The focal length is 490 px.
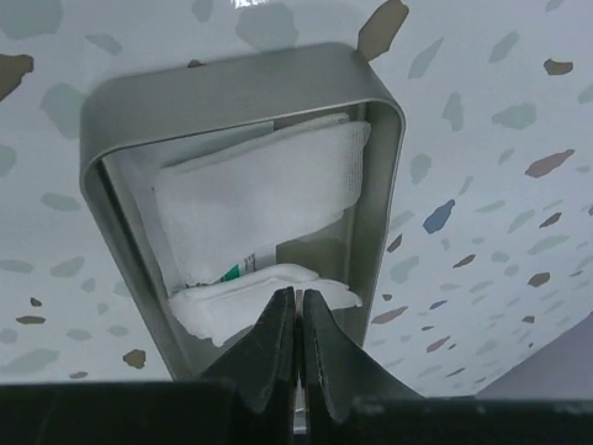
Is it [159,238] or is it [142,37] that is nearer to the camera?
[142,37]

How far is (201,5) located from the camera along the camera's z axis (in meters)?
0.125

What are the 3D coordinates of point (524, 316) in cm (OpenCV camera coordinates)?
(16.2, 6.7, 34.0)

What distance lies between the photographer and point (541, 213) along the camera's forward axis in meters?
0.245

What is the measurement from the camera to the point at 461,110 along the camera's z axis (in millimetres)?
177

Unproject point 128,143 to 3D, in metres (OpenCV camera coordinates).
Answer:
(-0.039, -0.018, 0.115)

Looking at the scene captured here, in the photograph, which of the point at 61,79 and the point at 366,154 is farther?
the point at 366,154

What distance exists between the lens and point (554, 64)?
17.3 cm

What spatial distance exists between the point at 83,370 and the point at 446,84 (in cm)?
20.9

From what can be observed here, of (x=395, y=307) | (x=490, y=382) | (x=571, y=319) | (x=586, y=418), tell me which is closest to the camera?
(x=586, y=418)

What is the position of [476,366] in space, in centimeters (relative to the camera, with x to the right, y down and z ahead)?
(14.9, 11.9, 39.4)

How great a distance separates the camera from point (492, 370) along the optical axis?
0.415m

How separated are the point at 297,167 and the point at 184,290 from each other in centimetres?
7.4

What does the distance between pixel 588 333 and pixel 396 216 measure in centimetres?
28.0

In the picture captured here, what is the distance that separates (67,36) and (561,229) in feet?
0.826

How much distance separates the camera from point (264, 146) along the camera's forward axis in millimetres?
149

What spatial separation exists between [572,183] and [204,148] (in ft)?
0.601

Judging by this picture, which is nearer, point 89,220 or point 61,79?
point 61,79

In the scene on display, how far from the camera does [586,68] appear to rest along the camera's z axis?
178 millimetres

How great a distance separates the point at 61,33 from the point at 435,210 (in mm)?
159

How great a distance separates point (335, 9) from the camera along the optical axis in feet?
0.445

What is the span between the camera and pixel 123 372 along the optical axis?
0.812 feet

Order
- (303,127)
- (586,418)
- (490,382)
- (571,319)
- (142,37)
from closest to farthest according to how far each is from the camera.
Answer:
(586,418)
(142,37)
(303,127)
(571,319)
(490,382)
